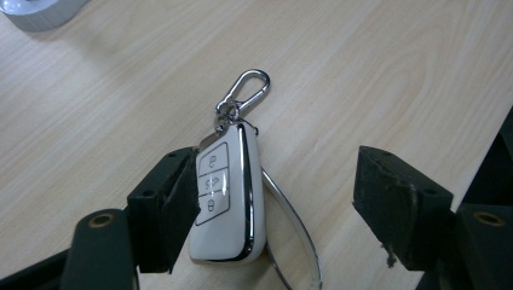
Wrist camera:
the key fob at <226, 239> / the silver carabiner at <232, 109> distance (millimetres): 82
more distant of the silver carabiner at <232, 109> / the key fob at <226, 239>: silver carabiner
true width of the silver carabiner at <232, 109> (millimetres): 19
